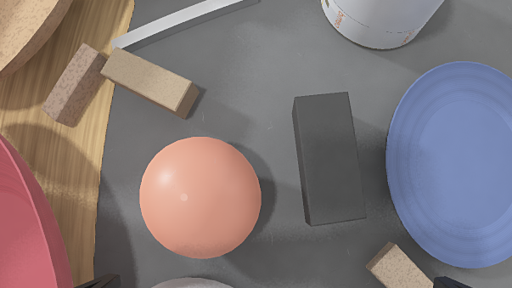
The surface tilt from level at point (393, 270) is 0 degrees.
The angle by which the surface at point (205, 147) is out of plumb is 39 degrees.
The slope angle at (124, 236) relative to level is 0 degrees.
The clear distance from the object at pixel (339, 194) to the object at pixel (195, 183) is 2cm.
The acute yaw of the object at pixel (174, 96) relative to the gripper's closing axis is 25 degrees.
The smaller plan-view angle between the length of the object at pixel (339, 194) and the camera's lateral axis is 84 degrees.
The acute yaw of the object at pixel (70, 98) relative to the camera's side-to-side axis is 58 degrees.
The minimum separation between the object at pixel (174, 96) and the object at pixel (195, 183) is 2cm.
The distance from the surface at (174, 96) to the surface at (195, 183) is 7cm.
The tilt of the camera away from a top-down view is 10 degrees.
